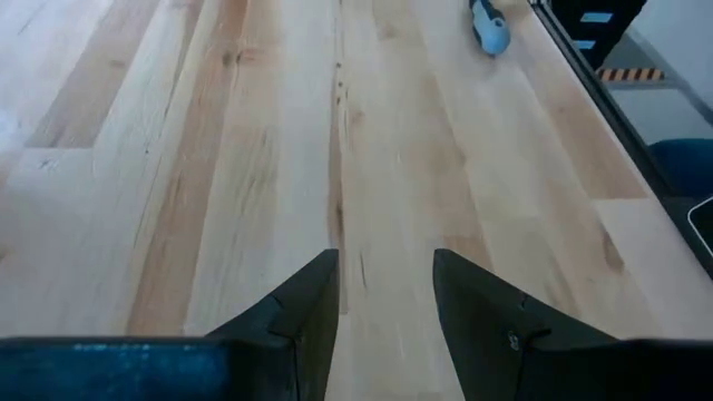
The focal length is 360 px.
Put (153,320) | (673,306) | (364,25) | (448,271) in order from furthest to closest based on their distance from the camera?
1. (364,25)
2. (673,306)
3. (153,320)
4. (448,271)

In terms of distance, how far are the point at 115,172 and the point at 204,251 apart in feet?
0.304

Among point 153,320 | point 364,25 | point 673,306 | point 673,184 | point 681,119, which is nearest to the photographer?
point 153,320

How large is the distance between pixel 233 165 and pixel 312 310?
207 millimetres

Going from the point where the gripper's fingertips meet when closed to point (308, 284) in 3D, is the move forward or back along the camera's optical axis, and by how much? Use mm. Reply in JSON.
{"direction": "back", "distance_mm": 31}

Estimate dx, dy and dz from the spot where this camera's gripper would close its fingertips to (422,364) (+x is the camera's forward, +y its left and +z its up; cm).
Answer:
(7.8, -2.3, -6.5)

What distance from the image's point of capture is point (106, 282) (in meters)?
0.200

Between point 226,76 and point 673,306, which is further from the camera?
point 226,76

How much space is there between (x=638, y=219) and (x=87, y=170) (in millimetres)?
382

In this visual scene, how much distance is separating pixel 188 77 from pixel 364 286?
233 mm

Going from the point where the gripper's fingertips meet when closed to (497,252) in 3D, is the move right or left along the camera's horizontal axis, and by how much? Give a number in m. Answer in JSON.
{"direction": "right", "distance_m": 0.078}

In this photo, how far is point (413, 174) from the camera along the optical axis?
25.9 cm

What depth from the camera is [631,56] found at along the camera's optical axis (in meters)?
1.593

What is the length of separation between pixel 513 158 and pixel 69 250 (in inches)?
11.86

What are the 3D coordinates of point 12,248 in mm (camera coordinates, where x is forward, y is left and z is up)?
(207, 201, -26)

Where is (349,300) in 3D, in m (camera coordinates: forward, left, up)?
(0.204, 0.005, -0.055)

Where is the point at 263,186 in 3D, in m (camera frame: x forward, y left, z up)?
(0.244, 0.065, 0.012)

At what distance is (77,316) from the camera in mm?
188

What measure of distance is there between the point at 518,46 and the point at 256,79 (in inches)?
10.33

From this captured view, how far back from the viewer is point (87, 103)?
278mm

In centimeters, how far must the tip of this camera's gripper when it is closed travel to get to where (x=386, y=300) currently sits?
10.3

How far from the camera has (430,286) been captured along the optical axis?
212 millimetres

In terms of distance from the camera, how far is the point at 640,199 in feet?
0.853

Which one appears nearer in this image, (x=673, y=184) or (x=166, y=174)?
(x=166, y=174)

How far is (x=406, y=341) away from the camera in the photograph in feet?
0.635

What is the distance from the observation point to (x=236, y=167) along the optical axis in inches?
9.91
